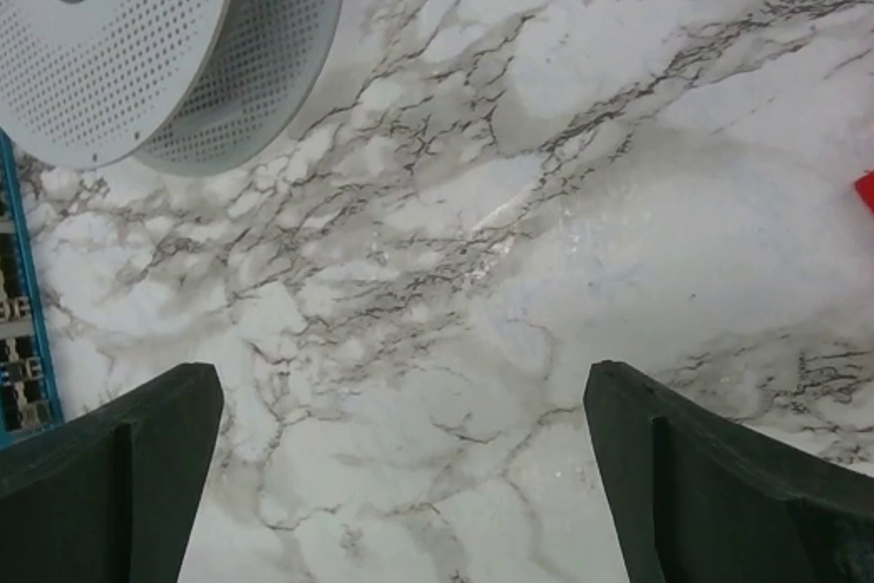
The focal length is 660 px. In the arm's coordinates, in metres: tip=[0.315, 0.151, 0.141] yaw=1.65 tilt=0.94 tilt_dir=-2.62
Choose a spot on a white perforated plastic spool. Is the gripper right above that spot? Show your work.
White perforated plastic spool: at (94, 0)
Spot straight below the gripper: (574, 326)
Offset right in the picture ≈ -0.187 m
Offset up in the picture ≈ 0.138 m
Picture right, in the arm's axes = (cos(yaw), sin(yaw)) = (cos(1.65), sin(1.65)) = (-0.079, 0.997)
Picture up, in the arm's axes = (-sin(yaw), cos(yaw)) = (-0.997, -0.079)
Move = offset right * picture right + offset up * picture up = -0.187 * (-0.079, 0.997) + 0.138 * (-0.997, -0.079) = (-0.123, -0.197) m
Goal = tip + move = (0.315, 0.151) + (-0.123, -0.197) = (0.192, -0.046) m
Distance to move = sqrt((-0.123)^2 + (-0.197)^2) = 0.232 m
Lined up (within 0.02 m)? 0.232 >= 0.02, so no
